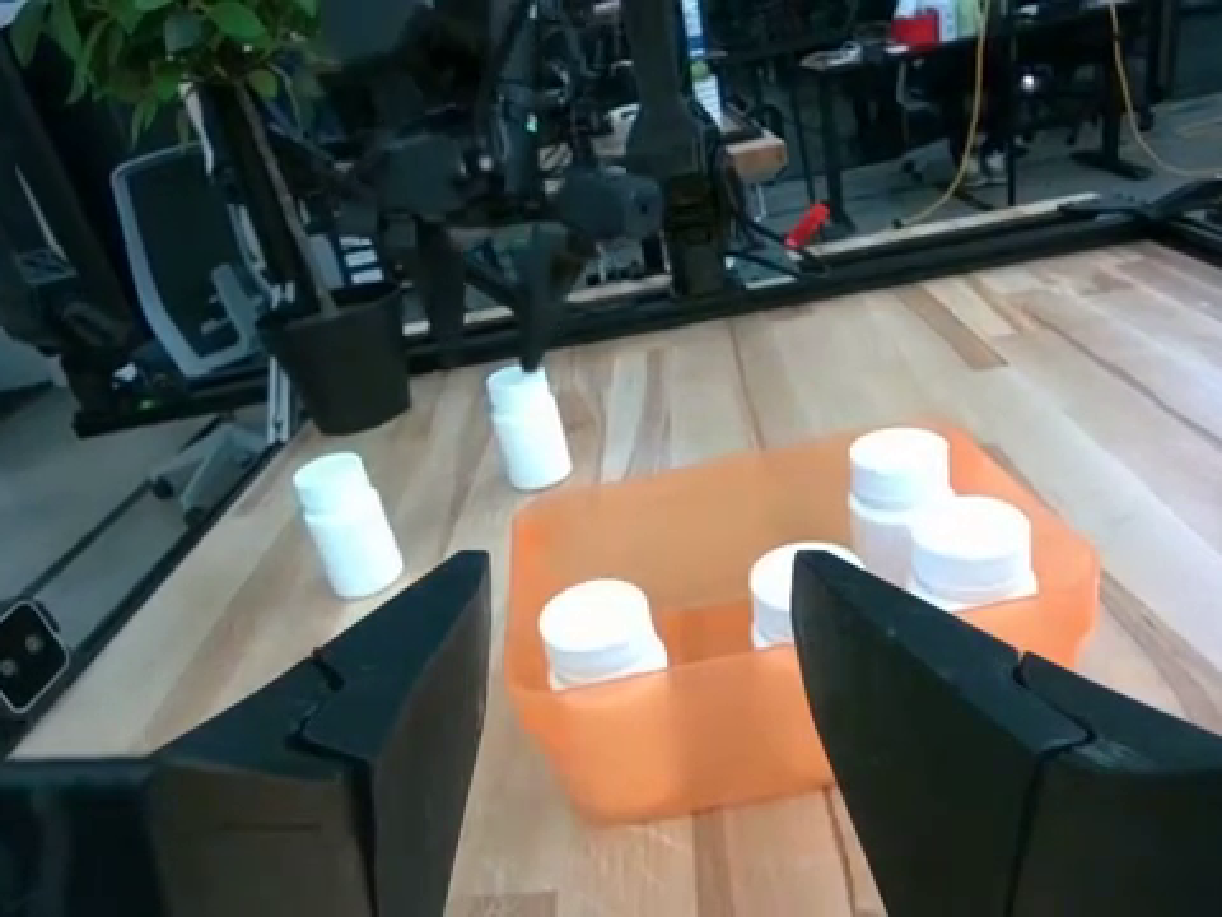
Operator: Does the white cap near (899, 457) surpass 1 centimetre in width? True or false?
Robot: true
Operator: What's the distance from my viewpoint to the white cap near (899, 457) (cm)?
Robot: 27.7
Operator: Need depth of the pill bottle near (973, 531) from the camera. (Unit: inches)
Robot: 10.3
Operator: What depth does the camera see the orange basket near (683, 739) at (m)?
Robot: 0.255
